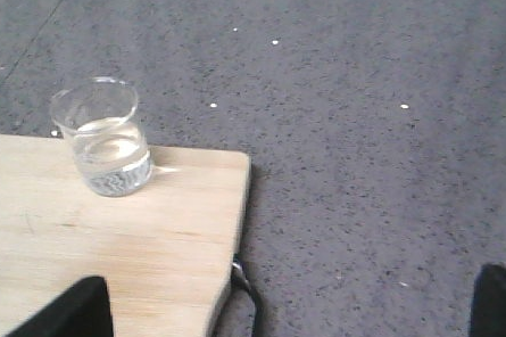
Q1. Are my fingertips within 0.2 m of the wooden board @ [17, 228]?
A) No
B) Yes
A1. A

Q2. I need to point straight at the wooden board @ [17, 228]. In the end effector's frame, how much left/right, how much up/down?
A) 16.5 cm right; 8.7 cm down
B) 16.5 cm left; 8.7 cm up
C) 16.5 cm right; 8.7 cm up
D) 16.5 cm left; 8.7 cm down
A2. D

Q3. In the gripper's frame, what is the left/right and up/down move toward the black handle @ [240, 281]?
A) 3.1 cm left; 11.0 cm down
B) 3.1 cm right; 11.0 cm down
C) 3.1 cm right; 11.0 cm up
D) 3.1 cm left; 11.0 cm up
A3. A

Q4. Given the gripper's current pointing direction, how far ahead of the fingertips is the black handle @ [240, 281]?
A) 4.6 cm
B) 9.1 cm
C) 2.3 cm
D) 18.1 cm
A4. D

